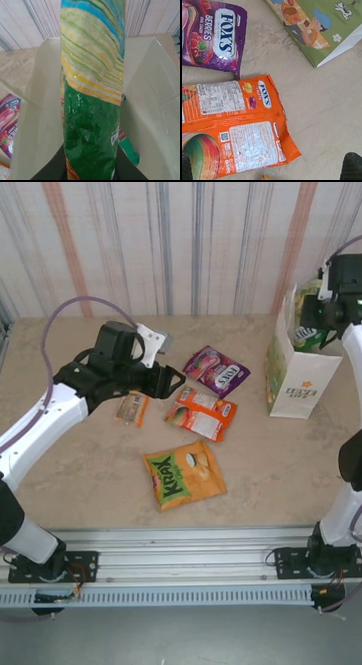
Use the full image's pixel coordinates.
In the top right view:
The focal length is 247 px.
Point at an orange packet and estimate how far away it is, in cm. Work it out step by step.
Location: (228, 126)
Opposite edges: (225, 82), (236, 172)
Size in the image = sqrt((236 - 225)**2 + (172 - 82)**2) = 91 px
Real size ~ 12.1 cm
Distance from the camera = focal length * real size / size in the image = 247 * 12.1 / 91 = 32.8 cm
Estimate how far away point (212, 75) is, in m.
0.370
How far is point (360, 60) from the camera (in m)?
0.476
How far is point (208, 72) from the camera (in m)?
0.370
